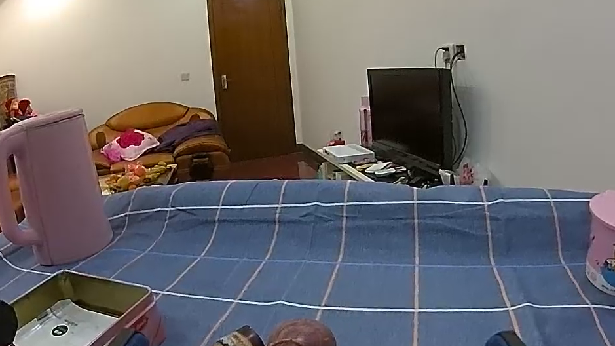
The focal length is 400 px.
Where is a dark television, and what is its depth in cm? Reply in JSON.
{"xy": [410, 101], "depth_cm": 184.8}
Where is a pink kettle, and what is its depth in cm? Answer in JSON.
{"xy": [69, 225], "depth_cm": 50.7}
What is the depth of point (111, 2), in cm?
359.7
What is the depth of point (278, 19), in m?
4.242
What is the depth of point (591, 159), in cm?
104.8
